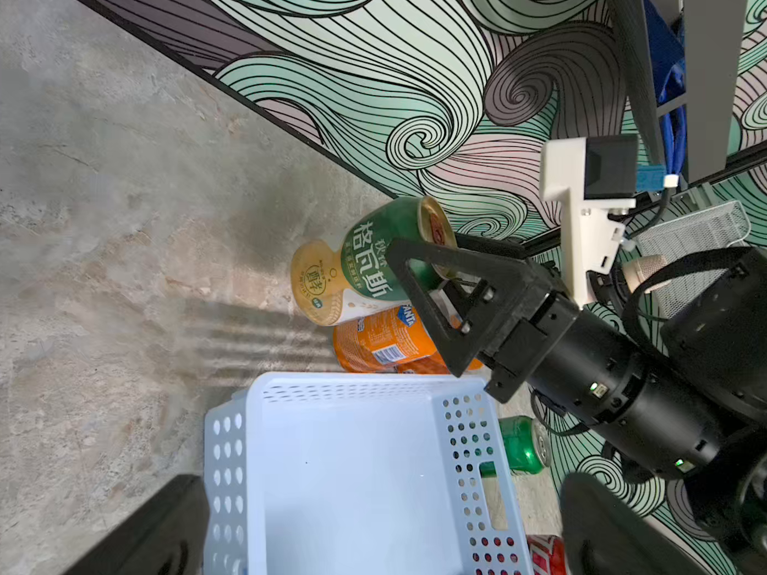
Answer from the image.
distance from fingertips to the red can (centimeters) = 45
